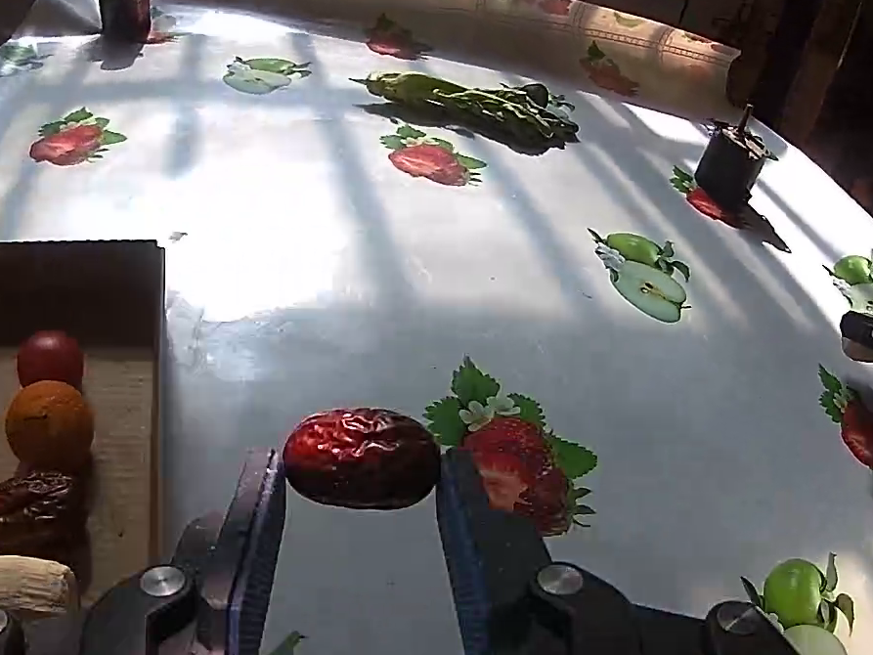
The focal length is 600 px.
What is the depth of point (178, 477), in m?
0.224
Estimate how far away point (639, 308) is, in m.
0.340
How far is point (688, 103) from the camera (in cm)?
66.4
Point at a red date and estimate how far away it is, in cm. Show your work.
Position in the image: (362, 456)
Opposite edges: (283, 458), (439, 458)
Apparent span = 439 - 283 = 156 px
Actual span: about 3.1 cm
Depth = focal length * actual span / apparent span = 600 * 3.1 / 156 = 11.9 cm
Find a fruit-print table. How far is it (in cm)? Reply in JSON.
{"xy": [326, 236], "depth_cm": 34.6}
